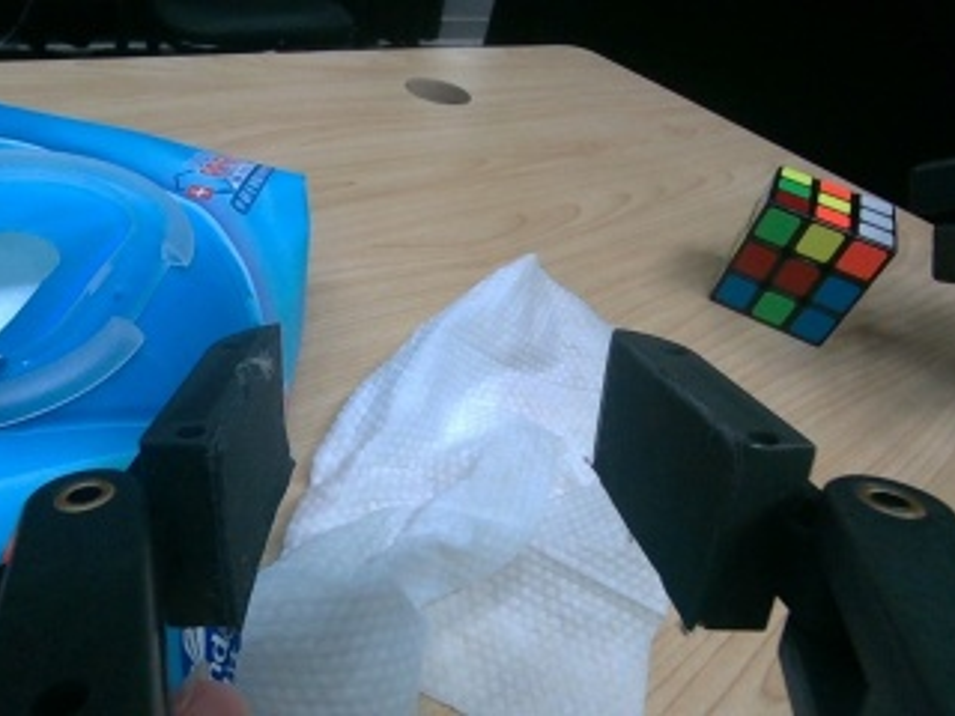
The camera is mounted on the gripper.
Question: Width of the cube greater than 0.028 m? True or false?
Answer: true

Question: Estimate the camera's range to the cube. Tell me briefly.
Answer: Approximately 0.289 m.

